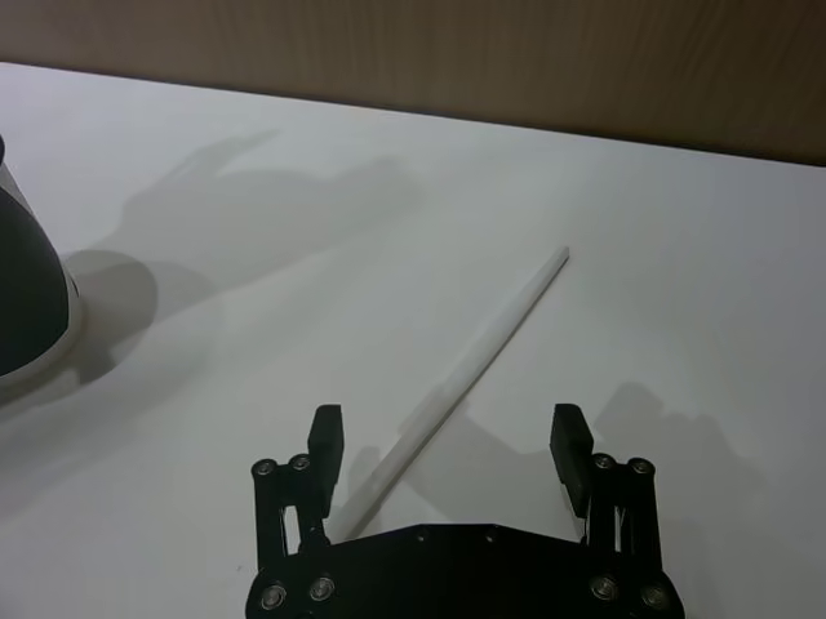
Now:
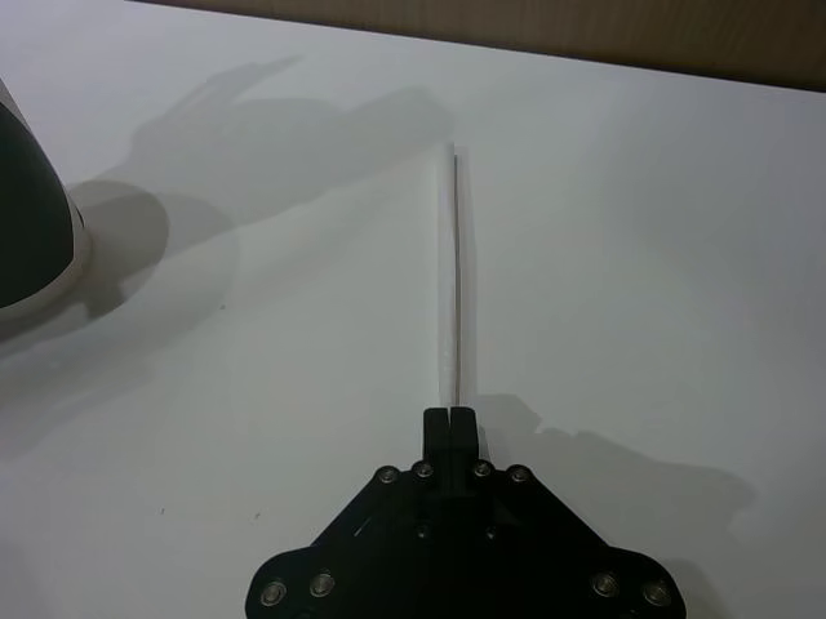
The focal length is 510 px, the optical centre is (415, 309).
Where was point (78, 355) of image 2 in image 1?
[70, 418]
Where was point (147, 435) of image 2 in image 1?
[136, 494]
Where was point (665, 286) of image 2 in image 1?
[616, 337]
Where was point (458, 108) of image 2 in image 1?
[426, 176]
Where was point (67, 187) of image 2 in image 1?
[63, 259]
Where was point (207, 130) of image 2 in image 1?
[193, 201]
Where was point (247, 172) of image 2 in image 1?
[231, 239]
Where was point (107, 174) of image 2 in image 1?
[99, 244]
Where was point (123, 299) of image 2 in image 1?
[113, 364]
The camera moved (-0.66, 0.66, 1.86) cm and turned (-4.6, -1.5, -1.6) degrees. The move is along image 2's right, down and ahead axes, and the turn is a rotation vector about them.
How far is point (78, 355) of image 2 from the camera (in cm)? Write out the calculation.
In image 1: (70, 418)
Lens distortion: small
Without the rotation = (70, 418) rotated by (4.6, 1.5, 1.6) degrees = (91, 365)
Shift in x = 91 - 78 = 13 px
Pixels from centre = 91 - 415 = -324 px
Depth = (focal length * move right - pixels from centre * move ahead) / shift = (510 * (-0.66) - (-324) * 1.86) / 13 = (-336.6 - (-602.64)) / 13 = 266.04 / 13 = 20.5 cm
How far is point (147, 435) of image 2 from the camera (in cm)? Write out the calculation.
In image 1: (136, 494)
Lens distortion: small
Without the rotation = (136, 494) rotated by (4.6, 1.5, 1.6) degrees = (155, 439)
Shift in x = 155 - 147 = 8 px, too small to triangulate
Estimated depth ~ 18.1 cm
